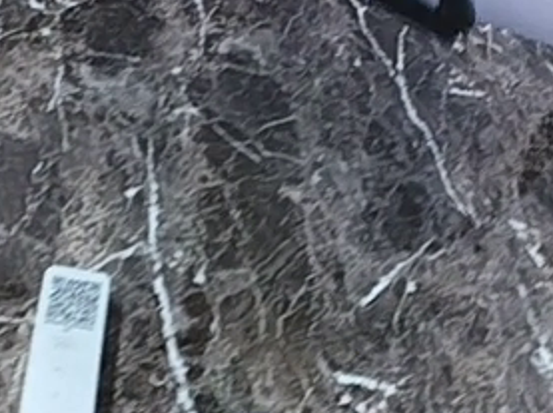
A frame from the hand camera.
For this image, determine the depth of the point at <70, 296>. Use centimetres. Maybe 33.9 centimetres.
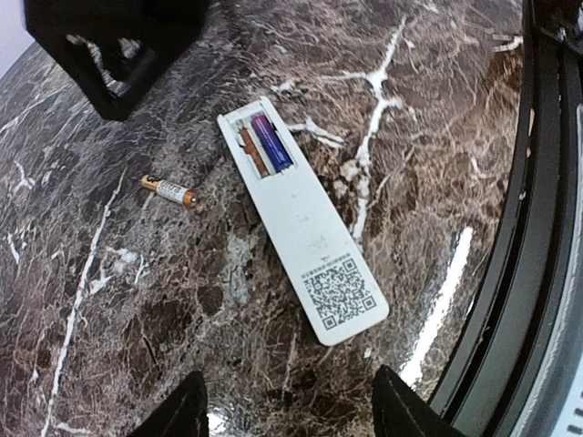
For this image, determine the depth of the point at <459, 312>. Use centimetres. Maybe 14.3 centimetres.
